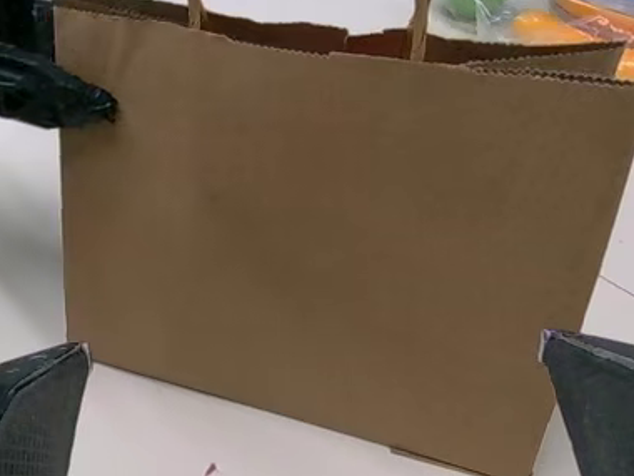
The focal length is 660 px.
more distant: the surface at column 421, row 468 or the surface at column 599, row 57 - The surface at column 421, row 468
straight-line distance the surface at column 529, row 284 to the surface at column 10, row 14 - 218 millimetres
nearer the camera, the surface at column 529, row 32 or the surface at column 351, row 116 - The surface at column 351, row 116
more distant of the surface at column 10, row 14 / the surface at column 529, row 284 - The surface at column 10, row 14
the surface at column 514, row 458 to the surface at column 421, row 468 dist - 36 millimetres
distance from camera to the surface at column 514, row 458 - 245 millimetres
